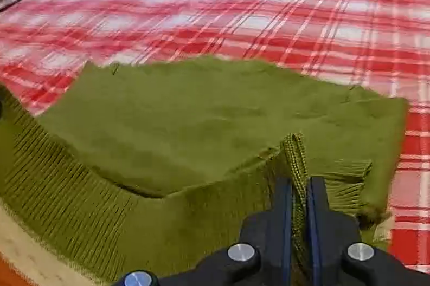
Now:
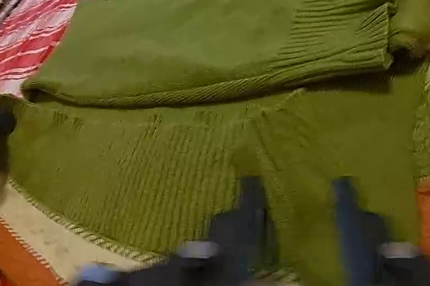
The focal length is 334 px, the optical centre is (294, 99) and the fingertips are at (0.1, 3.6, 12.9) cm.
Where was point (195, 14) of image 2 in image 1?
[204, 138]
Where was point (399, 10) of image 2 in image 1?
[366, 187]
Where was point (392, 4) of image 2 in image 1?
[363, 183]
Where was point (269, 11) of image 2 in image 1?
[269, 158]
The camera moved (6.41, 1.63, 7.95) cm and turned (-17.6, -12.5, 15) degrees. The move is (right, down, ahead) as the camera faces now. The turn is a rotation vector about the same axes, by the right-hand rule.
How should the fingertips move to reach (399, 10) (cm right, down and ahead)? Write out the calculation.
Match in image 1: (366, 187)
Lens distortion: small
Corrected for the turn = (366, 187) rotated by (17.6, 12.5, -15) degrees = (453, 53)
Parallax in x = 453 - 399 = 54 px
Pixels from centre = 453 - 294 = 159 px
Depth = (focal length * move right - pixels from centre * move ahead) / parallax = (334 * 6.41 - 159 * 7.95) / 54 = (2140.94 - 1264.05) / 54 = 876.89 / 54 = 16.2 cm
Right of the camera: about 5.4 cm
Down from the camera: about -4.6 cm
From the fingertips = (right, down, depth) - fingertips = (5.4, -4.6, 16.2) - (0.1, 3.6, 12.9) = (5.3, -8.2, 3.3) cm
Between the fingers? no
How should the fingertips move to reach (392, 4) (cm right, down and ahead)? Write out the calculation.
Match in image 1: (363, 183)
Lens distortion: small
Corrected for the turn = (363, 183) rotated by (17.6, 12.5, -15) degrees = (449, 50)
Parallax in x = 449 - 392 = 57 px
Pixels from centre = 449 - 294 = 155 px
Depth = (focal length * move right - pixels from centre * move ahead) / parallax = (334 * 6.41 - 155 * 7.95) / 57 = (2140.94 - 1232.25) / 57 = 908.69 / 57 = 15.9 cm
Right of the camera: about 5.0 cm
Down from the camera: about -4.8 cm
From the fingertips = (right, down, depth) - fingertips = (5.0, -4.8, 15.9) - (0.1, 3.6, 12.9) = (4.9, -8.4, 3.0) cm
Between the fingers? no
